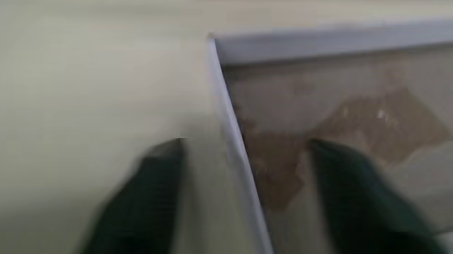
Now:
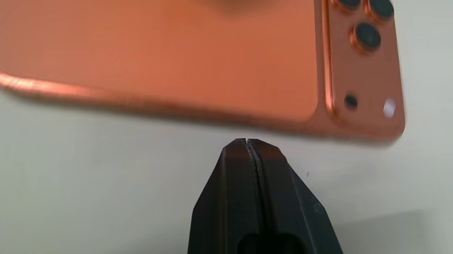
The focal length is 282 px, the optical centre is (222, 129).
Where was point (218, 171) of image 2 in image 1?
on the gripper
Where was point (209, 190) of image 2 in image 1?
on the gripper
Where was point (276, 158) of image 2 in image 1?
on the gripper
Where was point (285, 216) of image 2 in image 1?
on the gripper
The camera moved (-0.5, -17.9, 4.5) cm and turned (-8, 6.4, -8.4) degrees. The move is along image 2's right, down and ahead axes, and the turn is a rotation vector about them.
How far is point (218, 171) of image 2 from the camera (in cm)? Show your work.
Match in image 1: it moves with the camera, so can't triangulate
Estimated depth ≈ 7.3 cm
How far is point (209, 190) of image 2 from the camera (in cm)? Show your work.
Match in image 1: it moves with the camera, so can't triangulate
Estimated depth ≈ 7.0 cm
